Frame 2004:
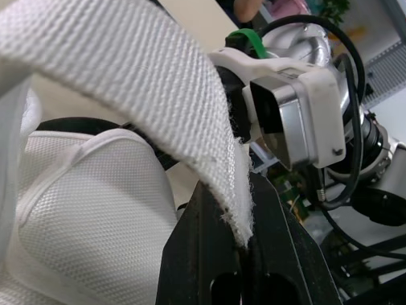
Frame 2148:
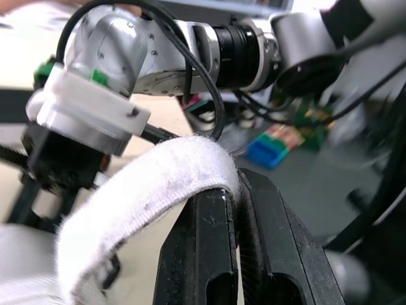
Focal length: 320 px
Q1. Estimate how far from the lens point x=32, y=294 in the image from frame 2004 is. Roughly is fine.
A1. 0.09 meters

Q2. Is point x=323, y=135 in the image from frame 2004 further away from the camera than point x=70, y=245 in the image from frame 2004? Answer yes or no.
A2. yes

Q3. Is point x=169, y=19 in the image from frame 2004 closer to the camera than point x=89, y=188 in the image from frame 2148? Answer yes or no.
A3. yes

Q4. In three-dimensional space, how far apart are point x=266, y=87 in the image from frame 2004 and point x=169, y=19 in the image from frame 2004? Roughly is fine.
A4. 0.09 meters

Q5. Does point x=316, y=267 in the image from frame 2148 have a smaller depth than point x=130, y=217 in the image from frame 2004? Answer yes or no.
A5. yes

